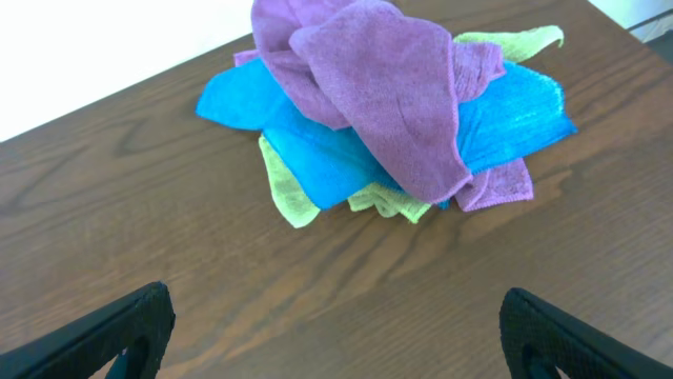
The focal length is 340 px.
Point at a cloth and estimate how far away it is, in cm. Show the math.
Position in the image: (353, 77)
Edge pixels: (255, 42), (457, 122)
Apparent size = √((457 − 255)² + (122 − 42)²) = 217 px
Real size ≈ 17.9 cm
Depth = focal length × real size ÷ apparent size = 340 × 17.9 ÷ 217 = 28.0 cm
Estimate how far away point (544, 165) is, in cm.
30.5
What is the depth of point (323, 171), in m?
0.286
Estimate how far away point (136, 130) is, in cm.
39.6
